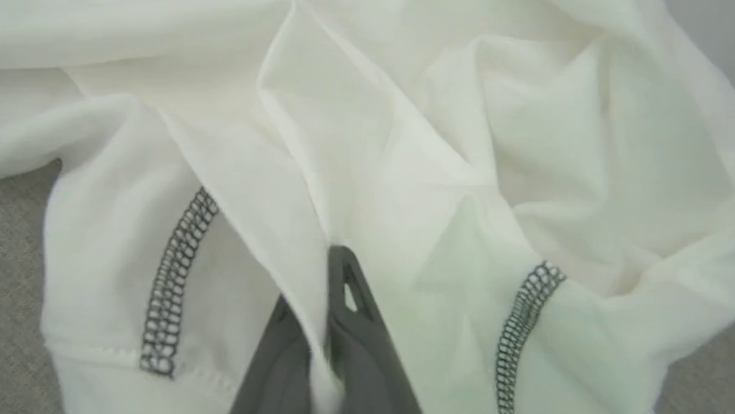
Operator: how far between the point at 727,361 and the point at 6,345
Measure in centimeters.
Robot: Roughly 26 centimeters.
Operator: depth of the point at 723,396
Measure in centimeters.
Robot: Looks like 16 centimeters.
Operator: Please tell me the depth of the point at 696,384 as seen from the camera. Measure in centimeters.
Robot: It's 16 centimeters away.
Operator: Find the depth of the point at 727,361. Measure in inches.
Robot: I'd say 7 inches.
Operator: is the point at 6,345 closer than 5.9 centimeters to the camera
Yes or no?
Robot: No.
